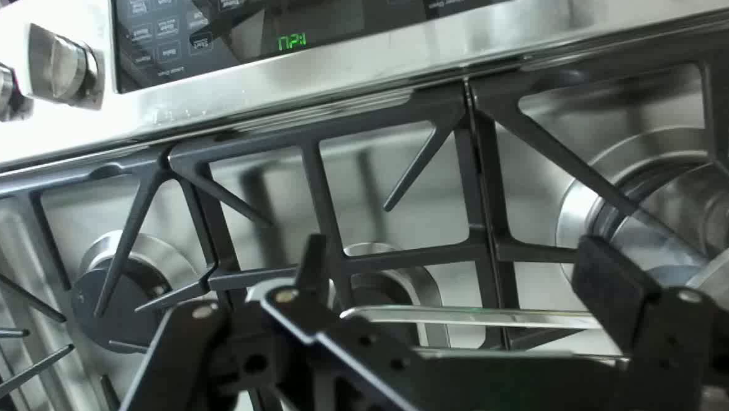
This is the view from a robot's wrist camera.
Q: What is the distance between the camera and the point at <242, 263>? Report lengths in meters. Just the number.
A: 0.381
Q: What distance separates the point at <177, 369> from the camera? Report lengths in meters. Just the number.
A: 0.089
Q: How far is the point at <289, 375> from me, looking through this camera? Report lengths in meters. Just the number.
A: 0.117
